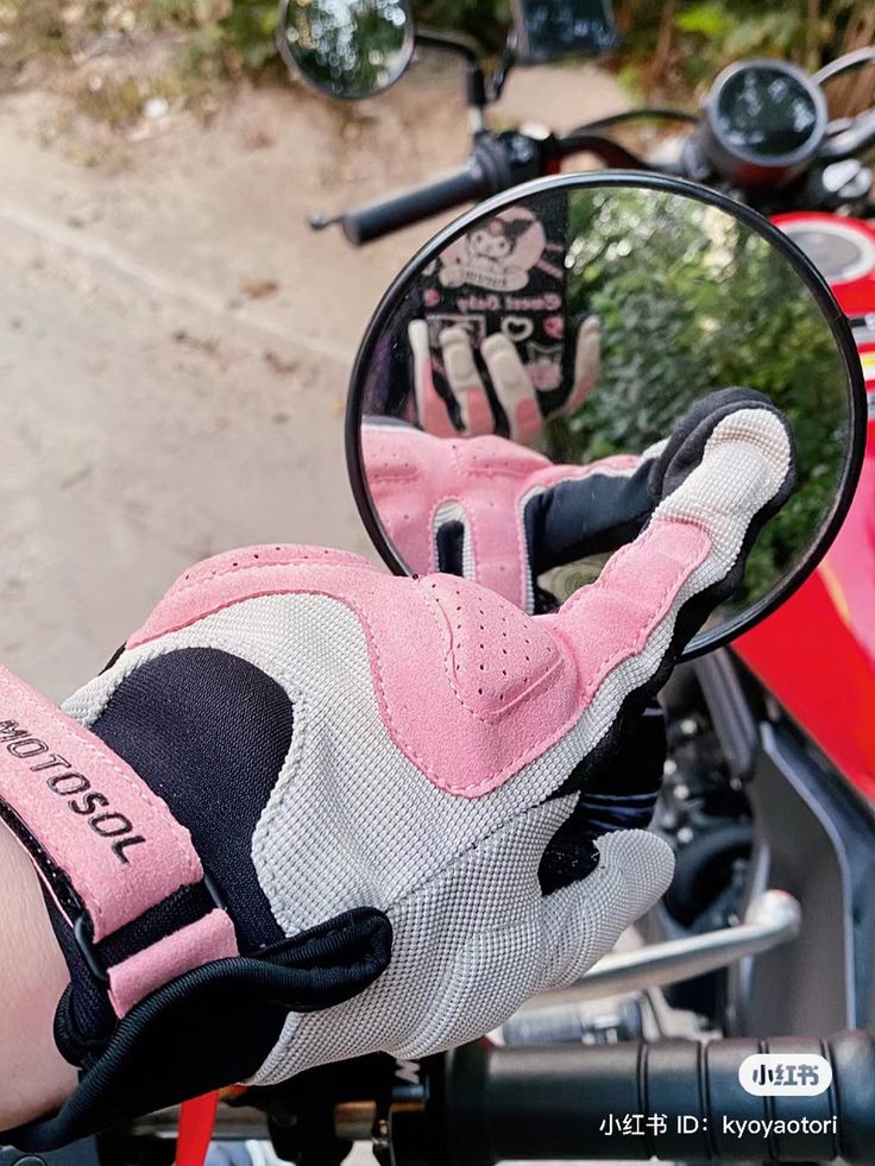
Prompt: Please tell me the depth of the black handlebar grip seen at <417, 203> as seen from the camera.
Response: 1.209 m.

Prompt: So which is further, the point at <112, 991> or the point at <798, 367>?
Response: The point at <798, 367>.

Prompt: What distance separates the point at <455, 941> from the camera?
Response: 0.712 m.

Prompt: From where this photo was taken, how far away is the point at <474, 932>?
Response: 0.717 m.

Prompt: Please determine how far apart the point at <798, 367> and the black handlebar grip seen at <417, 203> are.
Response: 0.367 m.

